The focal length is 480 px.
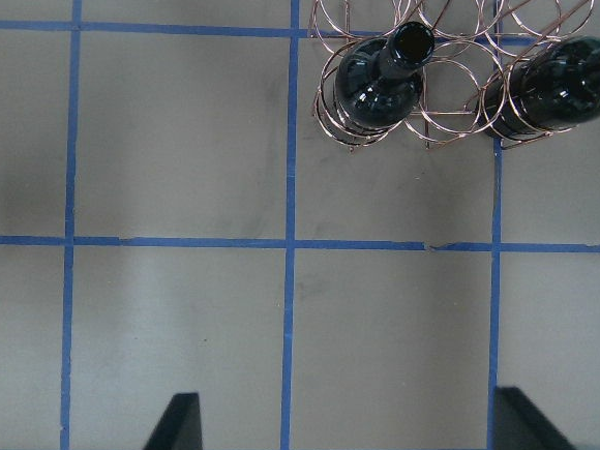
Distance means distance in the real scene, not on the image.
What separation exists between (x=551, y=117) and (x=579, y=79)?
0.041 meters

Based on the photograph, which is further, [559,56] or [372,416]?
[372,416]

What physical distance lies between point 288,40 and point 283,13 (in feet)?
0.100

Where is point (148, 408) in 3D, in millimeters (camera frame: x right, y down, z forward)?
(-168, 204, 538)

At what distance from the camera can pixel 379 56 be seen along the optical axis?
325mm

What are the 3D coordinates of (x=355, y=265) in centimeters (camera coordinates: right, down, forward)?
(6.3, 4.6, 54.1)

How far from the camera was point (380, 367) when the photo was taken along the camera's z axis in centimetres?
54.2

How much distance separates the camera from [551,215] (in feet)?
1.787

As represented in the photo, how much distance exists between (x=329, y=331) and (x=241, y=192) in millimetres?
185

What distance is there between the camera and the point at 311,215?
0.539 meters

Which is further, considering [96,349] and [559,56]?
[96,349]

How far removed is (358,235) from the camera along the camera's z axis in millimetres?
540

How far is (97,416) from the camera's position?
1.759ft

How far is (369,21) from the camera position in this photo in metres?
0.537

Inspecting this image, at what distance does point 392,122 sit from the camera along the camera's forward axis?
39.0cm

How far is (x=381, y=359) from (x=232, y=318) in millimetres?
175

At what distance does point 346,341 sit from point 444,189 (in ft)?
0.675

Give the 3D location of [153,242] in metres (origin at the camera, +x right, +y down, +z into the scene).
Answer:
(-0.162, 0.019, 0.535)

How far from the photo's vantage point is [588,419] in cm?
54.8

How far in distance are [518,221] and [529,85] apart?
0.187m
